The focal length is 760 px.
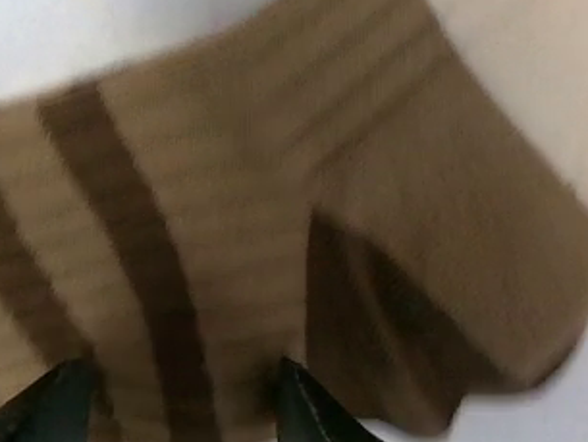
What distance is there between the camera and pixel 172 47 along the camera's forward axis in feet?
0.39

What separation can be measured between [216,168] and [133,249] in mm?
22

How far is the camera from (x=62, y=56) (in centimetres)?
11.8

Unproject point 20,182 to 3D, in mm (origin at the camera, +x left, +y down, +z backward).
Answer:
(47, -7, -126)

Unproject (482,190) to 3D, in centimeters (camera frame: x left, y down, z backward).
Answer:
(-3.2, -0.5, -13.4)

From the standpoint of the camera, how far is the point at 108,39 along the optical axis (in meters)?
0.12

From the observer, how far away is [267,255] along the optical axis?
0.436 feet

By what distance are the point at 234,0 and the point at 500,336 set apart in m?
0.08

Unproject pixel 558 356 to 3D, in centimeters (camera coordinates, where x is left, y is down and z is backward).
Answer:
(-5.3, 2.7, -15.8)

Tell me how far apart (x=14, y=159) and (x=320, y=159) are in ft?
0.17

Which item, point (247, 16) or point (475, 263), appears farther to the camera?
point (475, 263)

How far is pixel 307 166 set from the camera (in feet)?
0.41

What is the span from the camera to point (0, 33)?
0.378 feet

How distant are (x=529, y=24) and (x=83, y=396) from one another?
3.96 inches

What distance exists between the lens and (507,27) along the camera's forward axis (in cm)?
12.3

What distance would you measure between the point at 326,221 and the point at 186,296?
0.097 feet

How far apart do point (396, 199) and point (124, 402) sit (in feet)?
0.23

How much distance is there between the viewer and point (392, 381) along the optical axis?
0.492ft

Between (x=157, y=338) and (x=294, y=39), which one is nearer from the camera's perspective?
(x=294, y=39)

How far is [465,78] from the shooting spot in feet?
0.41
